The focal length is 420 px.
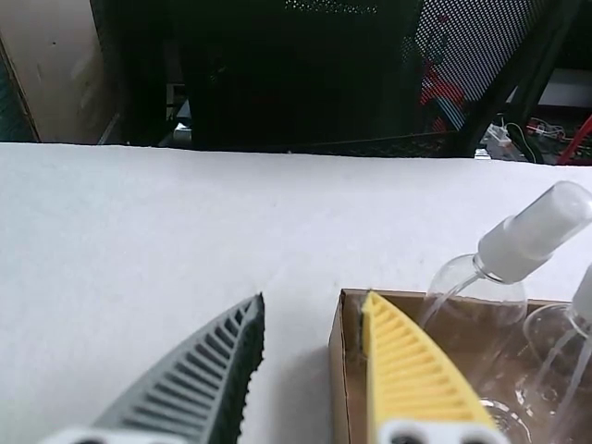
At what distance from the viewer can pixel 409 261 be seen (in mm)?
287

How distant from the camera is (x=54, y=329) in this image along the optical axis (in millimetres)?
239

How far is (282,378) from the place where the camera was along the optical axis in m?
0.223

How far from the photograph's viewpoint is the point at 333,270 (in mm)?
279

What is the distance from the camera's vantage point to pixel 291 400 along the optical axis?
21.5 cm

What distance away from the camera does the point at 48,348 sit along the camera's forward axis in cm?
23.1

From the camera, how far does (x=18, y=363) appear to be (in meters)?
0.224

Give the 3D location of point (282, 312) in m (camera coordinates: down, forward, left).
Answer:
(0.057, 0.254, 0.004)

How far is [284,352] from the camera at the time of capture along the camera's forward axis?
0.766ft

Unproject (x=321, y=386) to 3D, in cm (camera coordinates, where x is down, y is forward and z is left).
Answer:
(8.9, 22.2, -1.7)

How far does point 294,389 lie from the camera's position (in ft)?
0.718

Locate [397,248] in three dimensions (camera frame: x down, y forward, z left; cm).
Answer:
(2.2, 29.5, -7.6)
